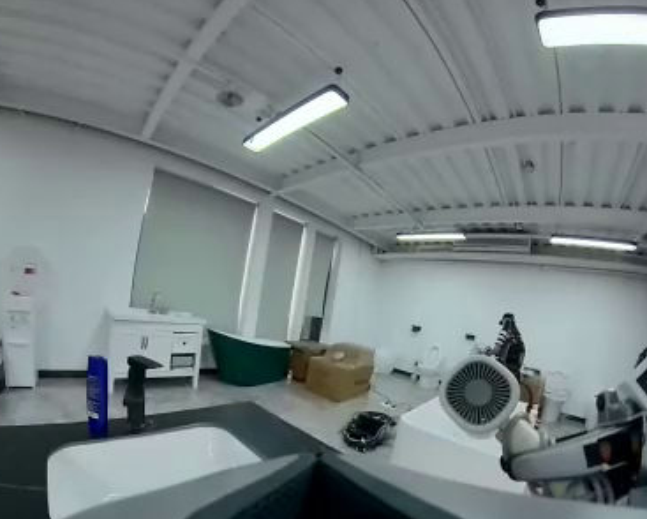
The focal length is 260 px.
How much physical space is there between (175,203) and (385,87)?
2529mm

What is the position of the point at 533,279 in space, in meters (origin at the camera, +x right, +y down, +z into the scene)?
(3.508, 0.165, 3.872)

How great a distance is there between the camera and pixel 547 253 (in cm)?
382.9

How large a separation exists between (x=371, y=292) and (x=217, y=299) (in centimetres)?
333.1

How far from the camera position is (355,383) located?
3.024 m

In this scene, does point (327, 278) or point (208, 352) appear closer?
point (208, 352)

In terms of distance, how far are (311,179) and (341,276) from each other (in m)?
2.127

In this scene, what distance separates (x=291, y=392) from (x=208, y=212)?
2516 millimetres

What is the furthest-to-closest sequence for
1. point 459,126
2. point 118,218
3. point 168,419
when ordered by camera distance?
1. point 118,218
2. point 459,126
3. point 168,419

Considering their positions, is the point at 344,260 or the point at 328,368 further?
the point at 344,260

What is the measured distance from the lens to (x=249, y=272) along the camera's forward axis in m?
3.687

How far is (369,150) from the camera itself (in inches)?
108.81

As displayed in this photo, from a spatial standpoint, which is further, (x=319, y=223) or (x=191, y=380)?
(x=319, y=223)

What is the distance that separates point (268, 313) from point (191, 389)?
1.708 m

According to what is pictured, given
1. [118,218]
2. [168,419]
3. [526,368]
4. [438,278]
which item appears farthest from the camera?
[438,278]

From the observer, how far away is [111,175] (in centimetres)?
244.0

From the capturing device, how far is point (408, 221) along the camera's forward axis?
4.056 metres

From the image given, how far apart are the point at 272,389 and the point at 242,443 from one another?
105.86 inches

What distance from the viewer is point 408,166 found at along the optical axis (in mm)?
2966

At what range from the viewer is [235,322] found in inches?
139.60

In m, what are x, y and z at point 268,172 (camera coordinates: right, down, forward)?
(-0.721, -1.195, 3.618)

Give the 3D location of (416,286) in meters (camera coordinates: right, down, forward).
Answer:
(1.865, 0.498, 5.181)

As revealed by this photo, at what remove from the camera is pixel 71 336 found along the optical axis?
1.989 meters
